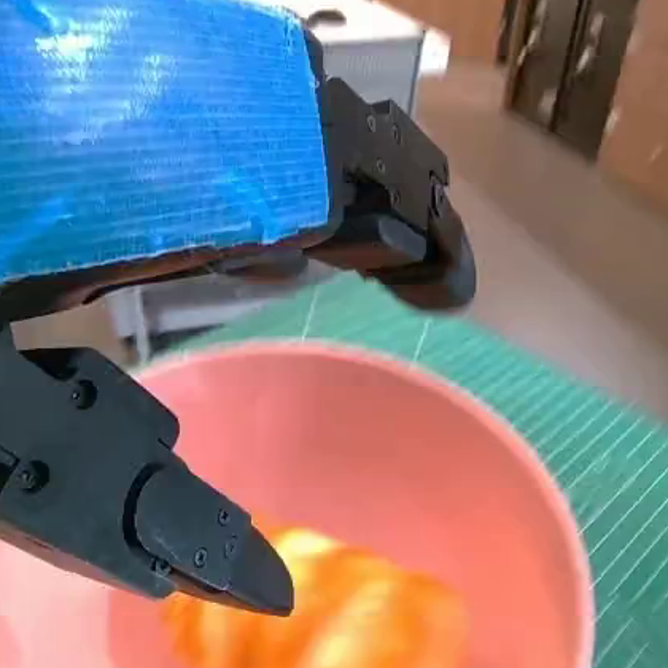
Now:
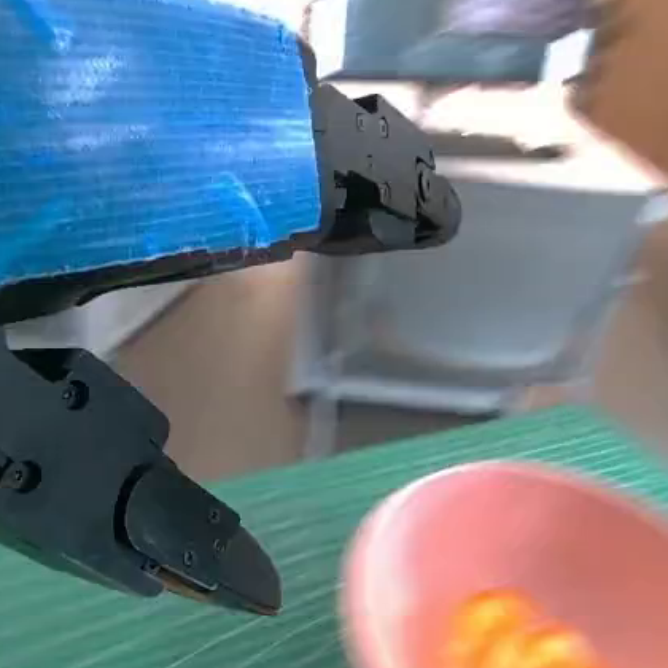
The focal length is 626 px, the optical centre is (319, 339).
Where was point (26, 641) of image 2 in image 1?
out of view
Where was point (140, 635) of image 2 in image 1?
out of view
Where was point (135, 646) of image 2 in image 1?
out of view
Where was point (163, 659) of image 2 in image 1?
out of view
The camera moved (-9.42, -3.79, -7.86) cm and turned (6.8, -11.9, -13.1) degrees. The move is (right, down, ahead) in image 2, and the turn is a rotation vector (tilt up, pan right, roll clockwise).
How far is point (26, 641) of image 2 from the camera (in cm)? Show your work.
In image 1: out of view, so can't triangulate
Estimated depth ~ 32.2 cm
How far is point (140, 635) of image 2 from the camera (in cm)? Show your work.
In image 1: out of view, so can't triangulate
Estimated depth ~ 33.0 cm
